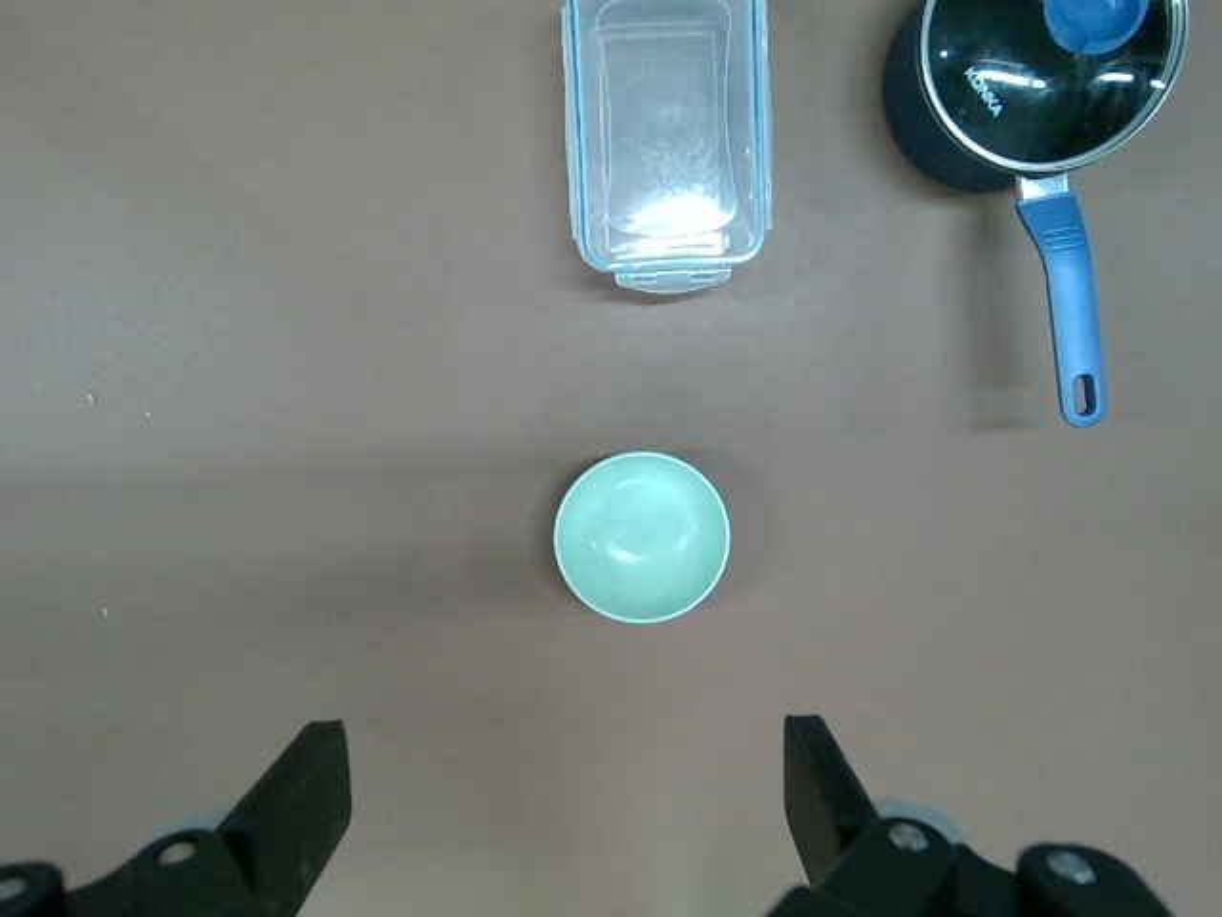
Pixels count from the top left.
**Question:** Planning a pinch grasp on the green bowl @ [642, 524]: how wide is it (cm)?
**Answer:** 13.8

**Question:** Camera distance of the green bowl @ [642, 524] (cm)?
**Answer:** 60.2

